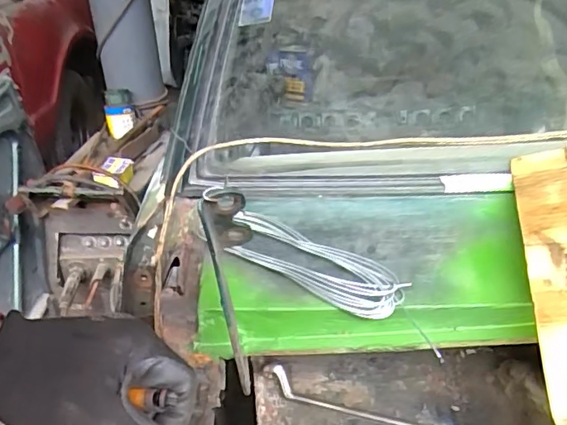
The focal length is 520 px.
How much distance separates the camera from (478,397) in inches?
19.66

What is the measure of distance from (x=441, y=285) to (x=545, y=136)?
205 mm

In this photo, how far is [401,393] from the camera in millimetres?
518

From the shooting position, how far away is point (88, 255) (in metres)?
1.654

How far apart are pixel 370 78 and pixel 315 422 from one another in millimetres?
377

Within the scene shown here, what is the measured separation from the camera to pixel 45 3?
2.291m

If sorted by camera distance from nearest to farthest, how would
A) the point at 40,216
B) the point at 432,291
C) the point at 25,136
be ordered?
the point at 432,291 → the point at 40,216 → the point at 25,136

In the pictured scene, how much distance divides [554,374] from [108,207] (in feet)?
4.441

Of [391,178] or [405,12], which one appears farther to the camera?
[405,12]

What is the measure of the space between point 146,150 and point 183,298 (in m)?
1.408

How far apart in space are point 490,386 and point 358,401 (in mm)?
125

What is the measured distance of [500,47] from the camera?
587mm

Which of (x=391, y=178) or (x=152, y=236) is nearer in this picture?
(x=391, y=178)

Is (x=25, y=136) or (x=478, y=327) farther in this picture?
(x=25, y=136)

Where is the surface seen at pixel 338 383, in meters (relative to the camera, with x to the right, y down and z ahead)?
(0.056, 0.174, 0.530)

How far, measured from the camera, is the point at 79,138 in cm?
273.2

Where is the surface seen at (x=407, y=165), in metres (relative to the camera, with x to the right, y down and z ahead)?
(0.125, -0.047, 0.527)

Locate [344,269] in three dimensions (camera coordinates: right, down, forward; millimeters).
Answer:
(51, 48, 438)

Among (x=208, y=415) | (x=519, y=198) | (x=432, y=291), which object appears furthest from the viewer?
(x=519, y=198)

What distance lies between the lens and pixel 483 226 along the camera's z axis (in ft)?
1.595

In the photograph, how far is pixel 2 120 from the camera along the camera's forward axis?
175.2cm

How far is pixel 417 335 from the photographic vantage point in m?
0.420

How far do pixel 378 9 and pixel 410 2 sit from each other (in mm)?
39
